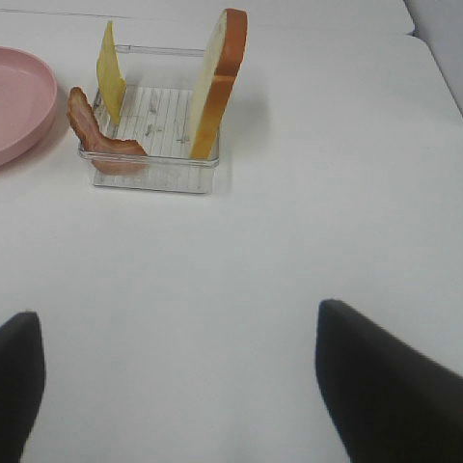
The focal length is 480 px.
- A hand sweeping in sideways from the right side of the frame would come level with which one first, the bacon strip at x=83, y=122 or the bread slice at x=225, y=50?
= the bread slice
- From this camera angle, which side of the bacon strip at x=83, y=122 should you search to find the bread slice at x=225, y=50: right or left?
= right
